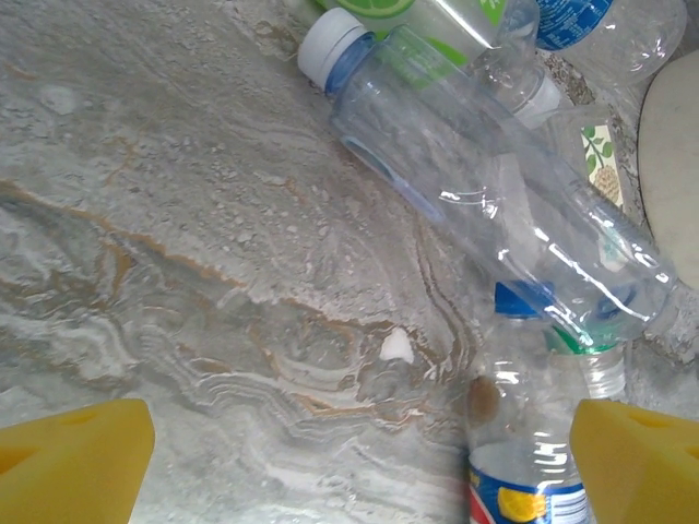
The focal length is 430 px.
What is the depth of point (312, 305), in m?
0.200
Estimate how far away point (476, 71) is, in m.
0.199
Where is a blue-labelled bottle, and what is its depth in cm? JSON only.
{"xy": [524, 448], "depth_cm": 20.8}
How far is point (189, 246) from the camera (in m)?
0.174
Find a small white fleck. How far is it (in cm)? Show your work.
Location: (395, 347)
Edges: (396, 358), (400, 327)
Span in pixels = √((400 − 396)² + (358 − 327)²) = 31 px
Physical span ≈ 1.6 cm
Distance = focal length × physical span / span in pixels = 430 × 1.6 / 31 = 22.2 cm
